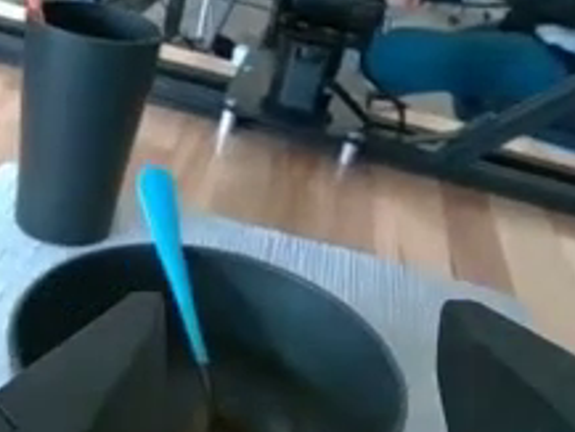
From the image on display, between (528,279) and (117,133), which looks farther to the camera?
(528,279)

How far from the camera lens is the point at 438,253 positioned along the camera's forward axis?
0.628 metres

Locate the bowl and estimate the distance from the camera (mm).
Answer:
(215, 404), 383 mm

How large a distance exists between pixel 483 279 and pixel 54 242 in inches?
11.66

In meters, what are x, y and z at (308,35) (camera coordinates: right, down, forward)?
(0.017, -0.153, 0.729)

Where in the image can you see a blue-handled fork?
[173,282]

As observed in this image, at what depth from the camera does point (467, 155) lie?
0.769 meters

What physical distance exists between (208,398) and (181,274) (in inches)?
2.27

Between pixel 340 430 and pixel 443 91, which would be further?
pixel 443 91

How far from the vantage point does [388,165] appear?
30.09 inches

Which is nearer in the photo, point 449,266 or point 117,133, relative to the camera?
point 117,133

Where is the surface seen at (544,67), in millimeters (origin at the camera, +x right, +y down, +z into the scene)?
(607, -353, 2060)

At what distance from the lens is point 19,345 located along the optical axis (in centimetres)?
30.3

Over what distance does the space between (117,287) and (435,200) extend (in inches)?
15.96

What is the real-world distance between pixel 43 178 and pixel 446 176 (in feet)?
1.298

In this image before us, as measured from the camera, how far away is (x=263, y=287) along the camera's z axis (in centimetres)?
39.0

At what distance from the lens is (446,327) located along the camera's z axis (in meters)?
0.107

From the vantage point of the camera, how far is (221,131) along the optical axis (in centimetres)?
74.1

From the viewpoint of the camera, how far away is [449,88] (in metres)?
2.114
